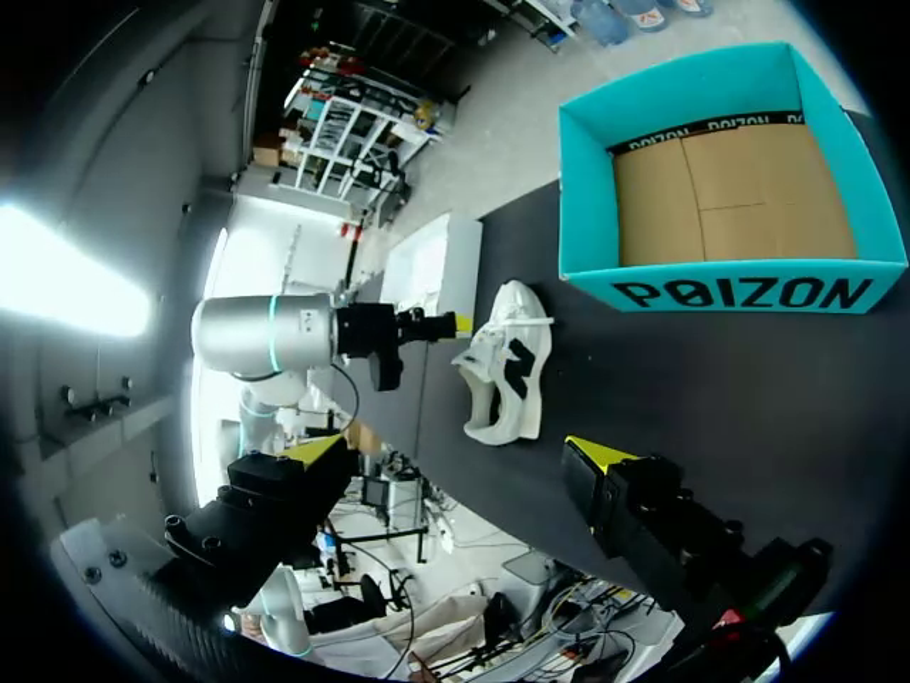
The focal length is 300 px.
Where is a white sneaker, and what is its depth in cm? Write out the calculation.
Position in the image: (509, 349)
Endpoints: (488, 444), (512, 281)
Apparent size = sqrt((512 - 488)**2 + (444 - 281)**2) = 165 px
Actual size ~ 28.2 cm
Depth = focal length * actual size / apparent size = 300 * 28.2 / 165 = 51.3 cm
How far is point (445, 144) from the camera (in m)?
2.901
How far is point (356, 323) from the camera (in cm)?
36.5
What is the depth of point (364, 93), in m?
2.213
